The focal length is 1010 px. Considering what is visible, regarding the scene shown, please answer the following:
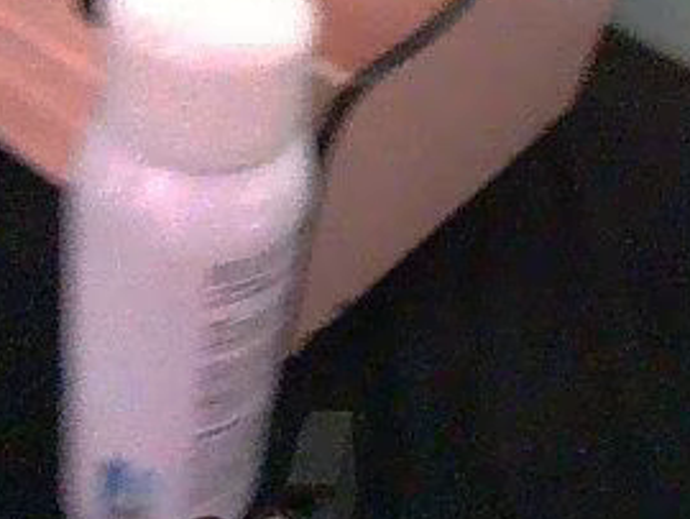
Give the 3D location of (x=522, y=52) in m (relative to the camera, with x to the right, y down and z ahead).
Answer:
(0.059, -0.069, 0.327)

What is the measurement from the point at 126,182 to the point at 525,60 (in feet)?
0.62

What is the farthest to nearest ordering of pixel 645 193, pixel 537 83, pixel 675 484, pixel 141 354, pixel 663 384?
1. pixel 645 193
2. pixel 537 83
3. pixel 663 384
4. pixel 675 484
5. pixel 141 354

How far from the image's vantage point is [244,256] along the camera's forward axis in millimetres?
189

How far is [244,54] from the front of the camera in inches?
6.41

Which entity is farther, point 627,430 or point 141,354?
point 627,430

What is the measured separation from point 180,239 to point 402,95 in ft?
0.32

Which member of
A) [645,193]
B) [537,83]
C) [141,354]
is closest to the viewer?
[141,354]

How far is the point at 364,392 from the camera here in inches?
11.89

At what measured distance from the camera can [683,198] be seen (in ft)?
1.28

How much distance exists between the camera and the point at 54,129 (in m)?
0.35

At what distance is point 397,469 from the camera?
28.6 centimetres

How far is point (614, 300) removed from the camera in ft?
1.13

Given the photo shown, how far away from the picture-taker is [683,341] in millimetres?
335

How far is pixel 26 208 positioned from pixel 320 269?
103 mm

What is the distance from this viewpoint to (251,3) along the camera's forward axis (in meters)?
0.17

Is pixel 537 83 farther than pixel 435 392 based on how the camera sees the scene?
Yes

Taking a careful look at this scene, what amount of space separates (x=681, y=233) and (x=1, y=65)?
0.25m

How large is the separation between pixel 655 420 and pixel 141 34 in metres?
0.21

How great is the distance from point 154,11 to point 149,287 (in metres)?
0.05

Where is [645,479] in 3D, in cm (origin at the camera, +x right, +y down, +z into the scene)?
(8.8, 6.5, 29.5)

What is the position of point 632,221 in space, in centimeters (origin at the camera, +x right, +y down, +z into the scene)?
(10.9, -1.4, 37.4)

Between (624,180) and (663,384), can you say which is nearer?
(663,384)
